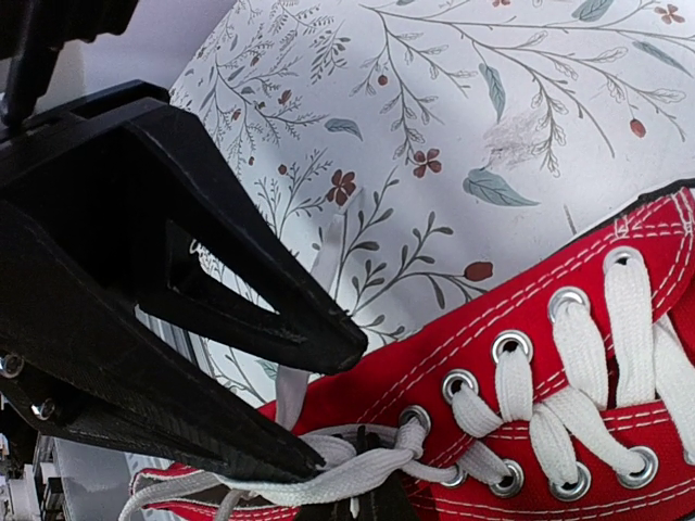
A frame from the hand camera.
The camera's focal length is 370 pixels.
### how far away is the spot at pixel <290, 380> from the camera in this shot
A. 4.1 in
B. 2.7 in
A

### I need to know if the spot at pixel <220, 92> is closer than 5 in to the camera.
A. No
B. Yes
A

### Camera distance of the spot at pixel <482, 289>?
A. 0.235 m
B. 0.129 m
B

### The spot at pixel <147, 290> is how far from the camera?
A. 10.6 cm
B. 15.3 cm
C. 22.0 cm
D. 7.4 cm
A

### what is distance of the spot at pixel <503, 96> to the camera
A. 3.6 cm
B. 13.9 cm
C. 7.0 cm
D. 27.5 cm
B

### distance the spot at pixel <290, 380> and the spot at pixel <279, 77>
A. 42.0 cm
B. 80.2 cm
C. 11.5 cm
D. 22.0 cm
D

